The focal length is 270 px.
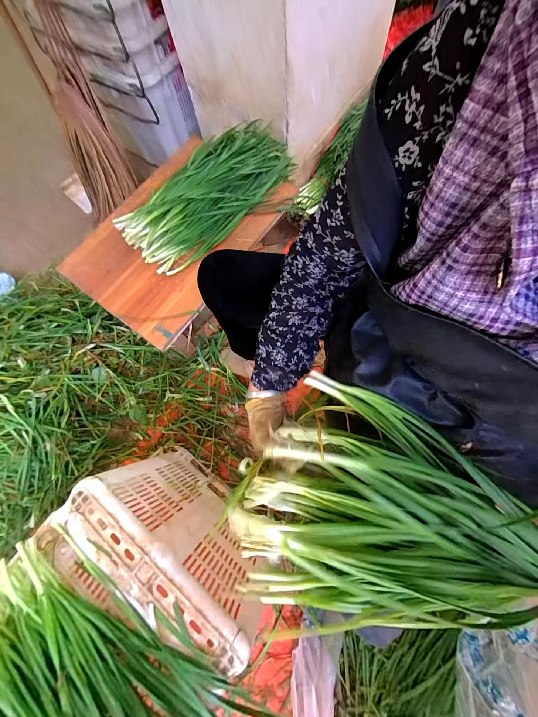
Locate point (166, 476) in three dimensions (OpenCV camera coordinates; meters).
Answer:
(-0.242, 0.279, 0.629)

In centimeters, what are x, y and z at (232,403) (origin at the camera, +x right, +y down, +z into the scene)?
(-11.2, 13.7, 81.0)

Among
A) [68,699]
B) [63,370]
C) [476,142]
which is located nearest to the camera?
[476,142]

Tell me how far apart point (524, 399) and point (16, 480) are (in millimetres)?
1068

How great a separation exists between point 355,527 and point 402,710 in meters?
0.57

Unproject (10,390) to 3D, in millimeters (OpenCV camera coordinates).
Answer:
(-666, 83, 685)

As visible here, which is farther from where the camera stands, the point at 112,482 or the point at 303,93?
the point at 303,93

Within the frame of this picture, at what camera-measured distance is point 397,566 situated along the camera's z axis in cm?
26.5

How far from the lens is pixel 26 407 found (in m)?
0.70

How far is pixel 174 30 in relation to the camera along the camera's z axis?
633mm

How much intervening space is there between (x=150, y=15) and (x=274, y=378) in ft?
3.07

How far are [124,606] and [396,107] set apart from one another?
2.169ft

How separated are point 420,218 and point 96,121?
92.1 centimetres

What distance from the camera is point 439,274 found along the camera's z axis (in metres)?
0.18

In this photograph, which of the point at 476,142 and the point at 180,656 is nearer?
the point at 476,142

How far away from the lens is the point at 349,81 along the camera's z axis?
81.9cm

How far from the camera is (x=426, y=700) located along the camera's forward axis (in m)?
0.51

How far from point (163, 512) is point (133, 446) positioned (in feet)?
1.13

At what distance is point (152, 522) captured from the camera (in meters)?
0.47

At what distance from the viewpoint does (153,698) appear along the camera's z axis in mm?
361

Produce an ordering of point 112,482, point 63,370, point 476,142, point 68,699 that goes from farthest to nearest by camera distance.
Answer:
1. point 63,370
2. point 112,482
3. point 68,699
4. point 476,142

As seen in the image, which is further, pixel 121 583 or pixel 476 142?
pixel 121 583

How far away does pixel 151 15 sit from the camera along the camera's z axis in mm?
637
